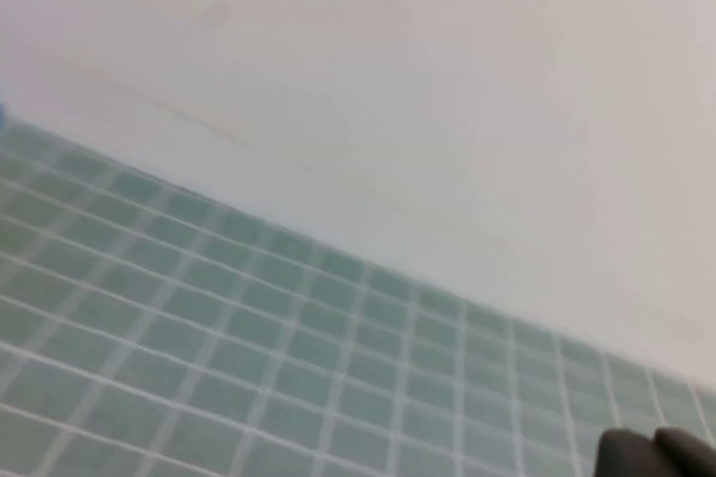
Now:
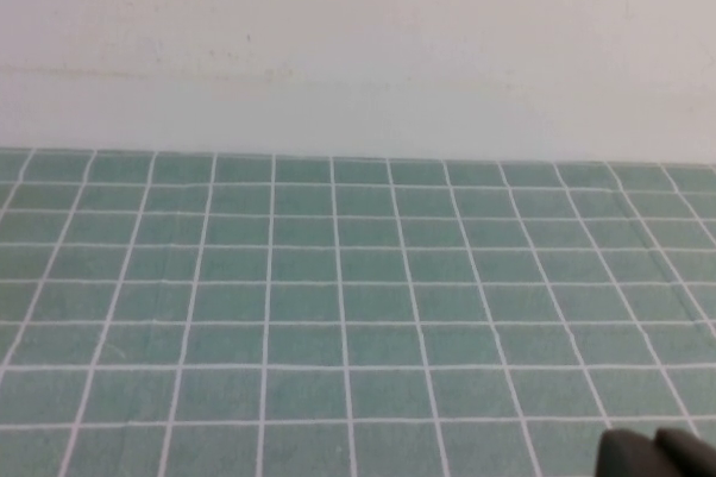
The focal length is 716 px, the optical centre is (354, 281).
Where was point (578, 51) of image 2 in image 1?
[608, 249]
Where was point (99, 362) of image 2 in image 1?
[108, 376]
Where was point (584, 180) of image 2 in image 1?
[578, 358]
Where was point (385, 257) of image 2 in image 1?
[384, 367]
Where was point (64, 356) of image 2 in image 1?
[81, 360]
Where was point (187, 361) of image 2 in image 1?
[184, 402]
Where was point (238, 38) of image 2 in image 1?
[325, 136]
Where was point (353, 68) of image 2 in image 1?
[412, 194]
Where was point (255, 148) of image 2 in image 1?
[303, 228]
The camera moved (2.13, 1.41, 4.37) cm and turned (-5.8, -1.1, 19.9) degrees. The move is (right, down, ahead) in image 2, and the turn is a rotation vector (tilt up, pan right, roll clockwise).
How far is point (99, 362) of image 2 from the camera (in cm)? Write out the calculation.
Match in image 1: (108, 376)
Lens distortion: small
With the camera's turn undone = (108, 376) rotated by (5.8, 1.1, -19.9) degrees = (160, 378)
Shift in x = 160 − 99 = 61 px
Pixels from centre = 160 − 354 = -194 px
Depth = (focal length × move right − pixels from centre × move ahead) ÷ shift = (716 × 2.13 − (-194) × 4.37) ÷ 61 = (1525.08 − (-847.78)) ÷ 61 = 2372.86 ÷ 61 = 38.9 cm
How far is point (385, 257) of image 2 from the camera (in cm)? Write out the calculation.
Match in image 1: (384, 367)
Lens distortion: small
With the camera's turn undone = (384, 367) rotated by (5.8, 1.1, -19.9) degrees = (412, 278)
Shift in x = 412 − 385 = 27 px
Pixels from centre = 412 − 354 = 58 px
Depth = (focal length × move right − pixels from centre × move ahead) ÷ shift = (716 × 2.13 − 58 × 4.37) ÷ 27 = (1525.08 − 253.46) ÷ 27 = 1271.62 ÷ 27 = 47.1 cm
